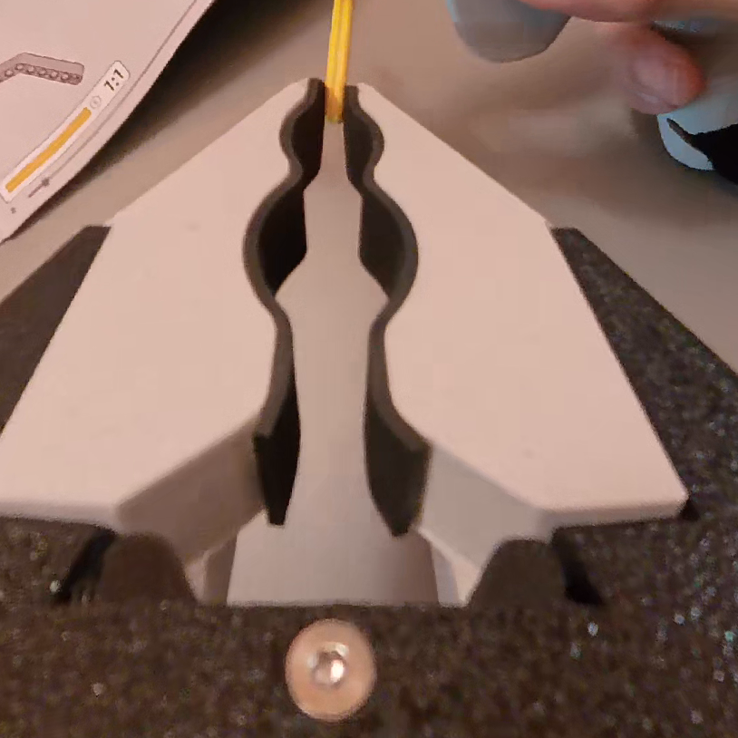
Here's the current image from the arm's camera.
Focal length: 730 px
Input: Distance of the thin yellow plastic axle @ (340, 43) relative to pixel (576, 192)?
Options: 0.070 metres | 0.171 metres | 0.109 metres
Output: 0.109 metres
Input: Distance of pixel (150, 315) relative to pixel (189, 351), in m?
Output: 0.007 metres
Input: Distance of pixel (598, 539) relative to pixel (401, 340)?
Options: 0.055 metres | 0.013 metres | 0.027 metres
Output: 0.027 metres
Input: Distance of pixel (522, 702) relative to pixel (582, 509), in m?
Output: 0.019 metres
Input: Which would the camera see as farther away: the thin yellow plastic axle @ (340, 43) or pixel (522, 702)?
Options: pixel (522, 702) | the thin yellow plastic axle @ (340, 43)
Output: the thin yellow plastic axle @ (340, 43)
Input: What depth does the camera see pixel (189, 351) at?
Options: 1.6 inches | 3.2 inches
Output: 3.2 inches
